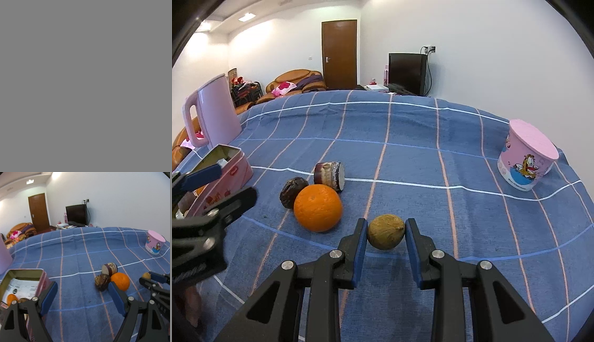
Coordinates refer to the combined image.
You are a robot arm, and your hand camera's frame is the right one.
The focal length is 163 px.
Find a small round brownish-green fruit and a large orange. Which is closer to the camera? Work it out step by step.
Small round brownish-green fruit: pixel (386, 234), depth ≈ 10.7 cm
Large orange: pixel (317, 208), depth ≈ 12.8 cm
Compare the depths: 10.7 < 12.8
Closer to the camera: small round brownish-green fruit
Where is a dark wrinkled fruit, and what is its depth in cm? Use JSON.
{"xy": [292, 192], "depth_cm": 14.4}
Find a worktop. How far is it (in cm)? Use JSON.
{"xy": [409, 126], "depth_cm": 27.5}
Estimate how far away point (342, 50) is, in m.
2.960
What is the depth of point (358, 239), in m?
0.091
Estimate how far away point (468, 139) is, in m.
0.261
